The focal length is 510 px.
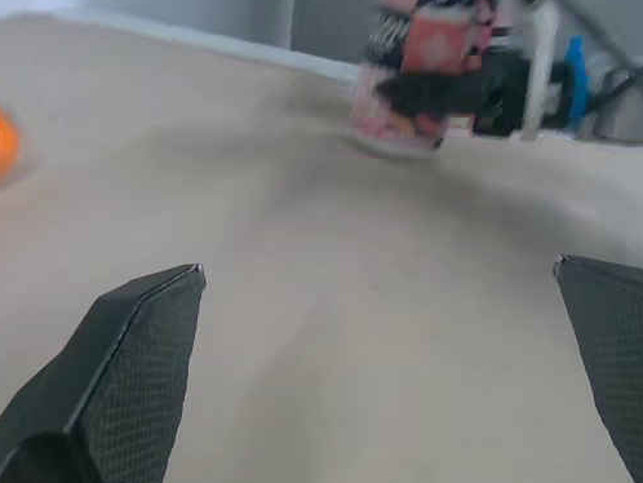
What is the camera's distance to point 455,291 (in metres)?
0.25

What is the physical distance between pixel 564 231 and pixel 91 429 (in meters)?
0.33

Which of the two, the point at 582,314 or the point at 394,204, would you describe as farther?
the point at 394,204

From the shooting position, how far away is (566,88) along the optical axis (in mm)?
341

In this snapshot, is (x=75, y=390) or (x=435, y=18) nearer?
(x=75, y=390)

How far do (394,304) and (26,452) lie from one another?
19.3 cm

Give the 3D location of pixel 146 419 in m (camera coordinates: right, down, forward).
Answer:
(-0.025, 0.025, 0.072)

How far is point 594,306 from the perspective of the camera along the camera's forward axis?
84 mm

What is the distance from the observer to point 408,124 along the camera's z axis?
37.2 centimetres

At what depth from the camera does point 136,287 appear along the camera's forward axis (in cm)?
8.0

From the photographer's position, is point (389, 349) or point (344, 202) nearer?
point (389, 349)

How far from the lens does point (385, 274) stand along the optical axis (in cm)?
25.6

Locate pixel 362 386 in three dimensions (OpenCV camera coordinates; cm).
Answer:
(1.5, 5.4, 18.9)

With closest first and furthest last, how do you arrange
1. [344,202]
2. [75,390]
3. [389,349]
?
[75,390]
[389,349]
[344,202]

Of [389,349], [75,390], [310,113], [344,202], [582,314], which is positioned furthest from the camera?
[310,113]

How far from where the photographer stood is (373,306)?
0.761 feet

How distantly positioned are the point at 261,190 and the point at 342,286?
0.348ft

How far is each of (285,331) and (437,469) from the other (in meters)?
0.08

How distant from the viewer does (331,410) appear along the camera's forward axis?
0.579 feet

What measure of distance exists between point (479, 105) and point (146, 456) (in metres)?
0.33

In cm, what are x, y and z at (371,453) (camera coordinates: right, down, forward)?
(1.6, 6.9, 16.2)

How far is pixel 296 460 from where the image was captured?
0.16 meters

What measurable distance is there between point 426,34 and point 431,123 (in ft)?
0.20
